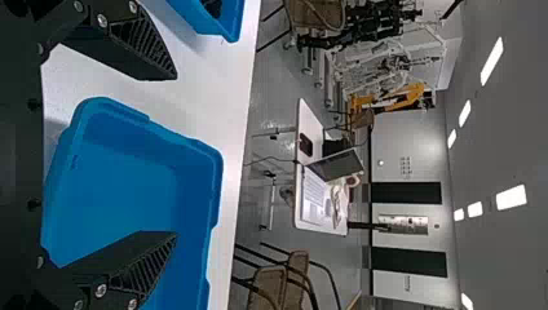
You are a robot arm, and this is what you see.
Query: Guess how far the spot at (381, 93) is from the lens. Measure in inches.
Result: 201.2in.
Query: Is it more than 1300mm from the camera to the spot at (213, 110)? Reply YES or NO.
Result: NO.
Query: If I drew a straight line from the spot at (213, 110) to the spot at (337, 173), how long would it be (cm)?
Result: 99.2cm.
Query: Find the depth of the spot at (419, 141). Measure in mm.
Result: 7479mm.
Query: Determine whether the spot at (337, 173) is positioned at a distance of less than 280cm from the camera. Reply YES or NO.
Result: YES.
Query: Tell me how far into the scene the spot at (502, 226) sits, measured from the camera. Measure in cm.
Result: 445.4cm.
